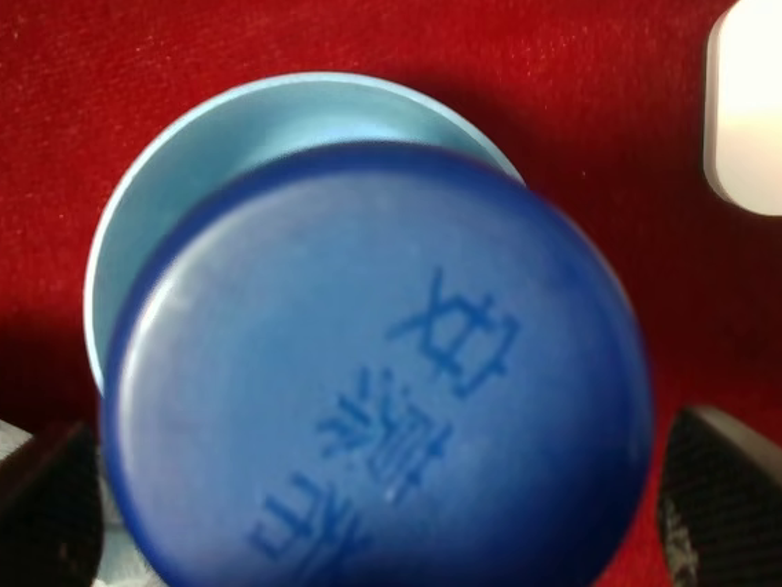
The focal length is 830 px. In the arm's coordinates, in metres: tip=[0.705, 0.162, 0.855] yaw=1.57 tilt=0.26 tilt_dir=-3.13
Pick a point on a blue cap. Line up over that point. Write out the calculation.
Blue cap: at (376, 374)
Spot straight below the gripper: (372, 301)
Offset right in the image ≈ -0.002 m
Offset up in the image ≈ 0.028 m (as if seen from straight overhead; perspective puts the point's pixel below the landing spot)
Image right, in the arm's axes = (cos(yaw), sin(yaw)) = (cos(1.57), sin(1.57)) = (0.001, 1.000)
Image up, in the arm's axes = (-sin(yaw), cos(yaw)) = (-1.000, 0.001)
Move = offset right × image right + offset up × image up = -0.002 × (0.001, 1.000) + 0.028 × (-1.000, 0.001) = (-0.028, -0.002) m
Goal = tip + move = (0.705, 0.162) + (-0.028, -0.002) = (0.677, 0.160) m
Distance to move = √((-0.028)² + (-0.002)²) = 0.028 m
Lined up before moving (within 0.02 m)? 0.028 ≥ 0.02, so no
